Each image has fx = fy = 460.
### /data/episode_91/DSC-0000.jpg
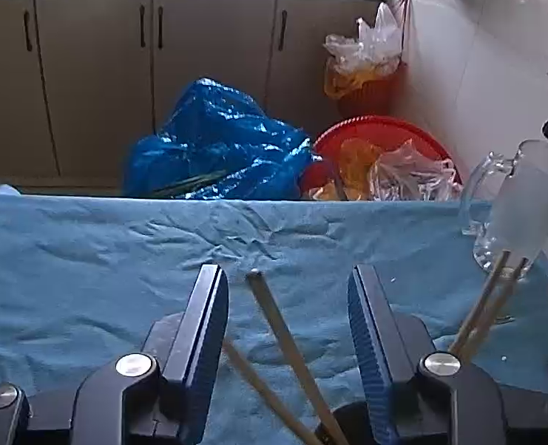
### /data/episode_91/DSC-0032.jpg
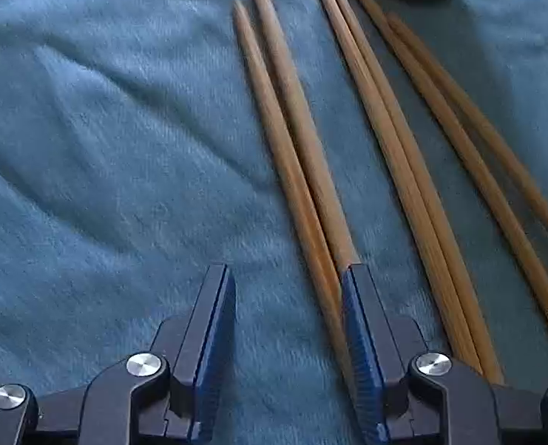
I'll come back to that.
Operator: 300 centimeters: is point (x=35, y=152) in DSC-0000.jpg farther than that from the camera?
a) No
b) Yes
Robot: a)
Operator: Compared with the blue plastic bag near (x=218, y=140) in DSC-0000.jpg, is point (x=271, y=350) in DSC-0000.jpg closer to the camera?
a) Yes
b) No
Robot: a)
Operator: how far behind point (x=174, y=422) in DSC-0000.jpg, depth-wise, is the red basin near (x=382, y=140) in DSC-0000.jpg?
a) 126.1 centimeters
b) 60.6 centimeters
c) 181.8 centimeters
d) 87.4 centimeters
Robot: d)
